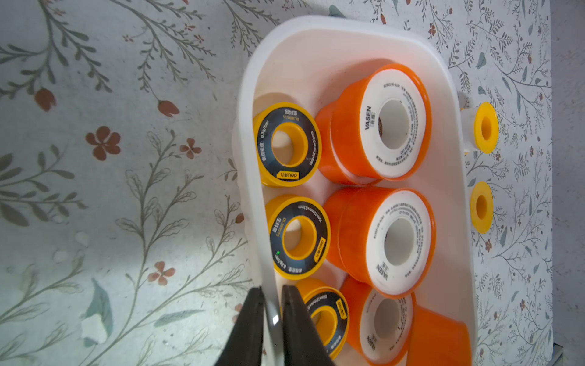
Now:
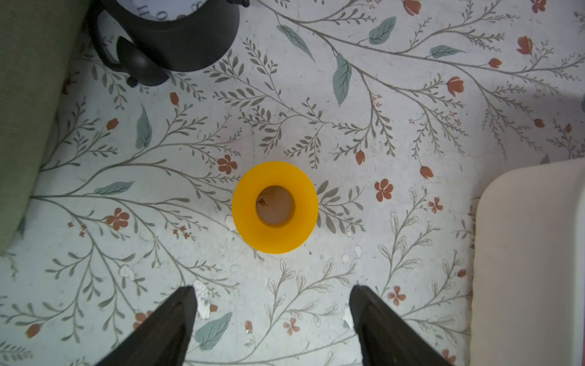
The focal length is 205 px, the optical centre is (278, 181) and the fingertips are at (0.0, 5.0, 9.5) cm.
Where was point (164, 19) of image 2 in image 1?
out of view
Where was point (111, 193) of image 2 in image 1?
out of view
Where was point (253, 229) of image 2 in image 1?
out of view
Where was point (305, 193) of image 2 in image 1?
out of view
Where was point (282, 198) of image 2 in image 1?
out of view
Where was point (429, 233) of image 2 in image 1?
[190, 184]
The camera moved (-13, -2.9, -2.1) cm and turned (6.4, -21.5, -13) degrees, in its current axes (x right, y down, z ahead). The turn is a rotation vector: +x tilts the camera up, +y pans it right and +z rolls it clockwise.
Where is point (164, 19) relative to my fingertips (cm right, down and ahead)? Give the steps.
Same point in image 1: out of view, so can't triangulate
Estimated depth ~ 13.8 cm
Right of the camera ~ -7.7 cm
Down from the camera ~ -10.2 cm
Offset = (right, down, depth) - fingertips = (-7.7, -10.2, 13.8) - (0.0, 5.0, 9.5) = (-7.7, -15.2, 4.3) cm
Is that point where the fingertips would close? no
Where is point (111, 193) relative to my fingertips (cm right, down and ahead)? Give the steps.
Same point in image 1: out of view, so can't triangulate
Estimated depth ~ 15.6 cm
Right of the camera = (x - centre x) * depth / focal length = (111 - 278) * 15.6 / 205 = -12.7 cm
Down from the camera = (y - centre y) * depth / focal length = (193 - 181) * 15.6 / 205 = 0.9 cm
Offset = (right, down, depth) - fingertips = (-12.7, 0.9, 15.6) - (0.0, 5.0, 9.5) = (-12.7, -4.1, 6.1) cm
Is that point where the fingertips would close? no
